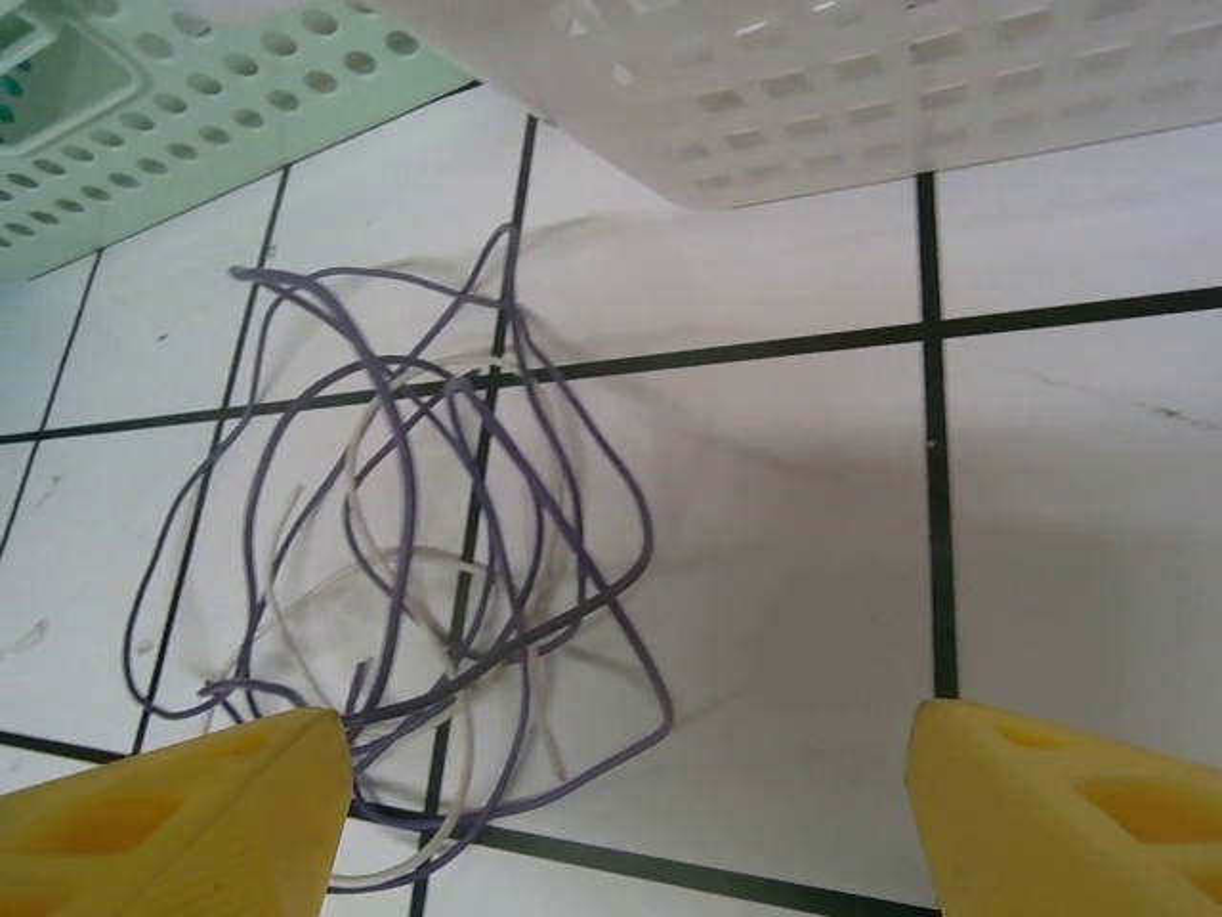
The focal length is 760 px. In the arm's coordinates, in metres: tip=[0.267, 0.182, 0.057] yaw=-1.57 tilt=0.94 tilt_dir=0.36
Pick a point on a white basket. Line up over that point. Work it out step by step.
White basket: pixel (732, 104)
Going straight down, the gripper lands at: (745, 753)
Gap right in the image ~ 0.020 m
Gap up in the image ~ 0.100 m
Image right, in the arm's axes = (cos(yaw), sin(yaw)) = (cos(-1.57), sin(-1.57)) = (0.001, -1.000)
Image up, in the arm's axes = (-sin(yaw), cos(yaw)) = (1.000, 0.001)
Move = gap right * image right + gap up * image up = 0.020 * (0.001, -1.000) + 0.100 * (1.000, 0.001) = (0.100, -0.020) m
Goal = tip + move = (0.267, 0.182) + (0.100, -0.020) = (0.367, 0.162) m
Distance to move = sqrt(0.100**2 + (-0.020)**2) = 0.102 m
Lined up already (within 0.02 m)? 0.102 >= 0.02, so no
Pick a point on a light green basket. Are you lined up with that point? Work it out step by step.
Light green basket: pixel (142, 109)
Going straight down, the gripper lands at: (745, 753)
Gap right in the image ~ -0.155 m
Gap up in the image ~ 0.181 m
Image right, in the arm's axes = (cos(yaw), sin(yaw)) = (cos(-1.57), sin(-1.57)) = (0.001, -1.000)
Image up, in the arm's axes = (-sin(yaw), cos(yaw)) = (1.000, 0.001)
Move = gap right * image right + gap up * image up = -0.155 * (0.001, -1.000) + 0.181 * (1.000, 0.001) = (0.181, 0.155) m
Goal = tip + move = (0.267, 0.182) + (0.181, 0.155) = (0.448, 0.337) m
Distance to move = sqrt(0.181**2 + 0.155**2) = 0.238 m
Lined up (within 0.02 m)? 0.238 >= 0.02, so no
